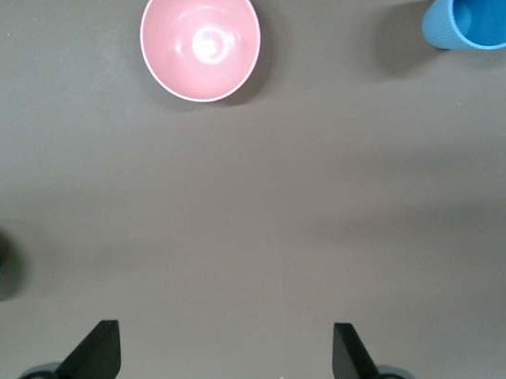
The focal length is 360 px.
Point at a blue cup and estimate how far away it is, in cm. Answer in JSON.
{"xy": [488, 9], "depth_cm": 38.7}
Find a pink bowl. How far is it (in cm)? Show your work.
Pixel: (200, 27)
Endpoints: (140, 36), (259, 36)
Size in pixels = 259 - 140 = 119 px
Real size ≈ 13.5 cm
Distance = focal length * real size / size in pixels = 360 * 13.5 / 119 = 40.8 cm
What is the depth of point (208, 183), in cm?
50.1
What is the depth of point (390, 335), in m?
0.539
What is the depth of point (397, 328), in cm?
53.5
